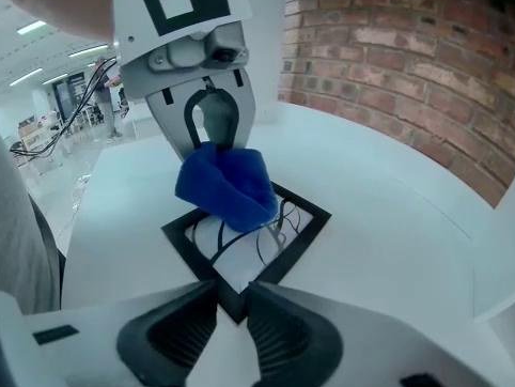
Input: What gripper opening do I need for the cloth? Answer in a sentence.
Output: In reality, the cloth is 8.5 cm wide.
Input: Find the depth of the cloth. Answer in a sentence.
Output: From the viewpoint of this photo, the cloth is 11.7 cm away.
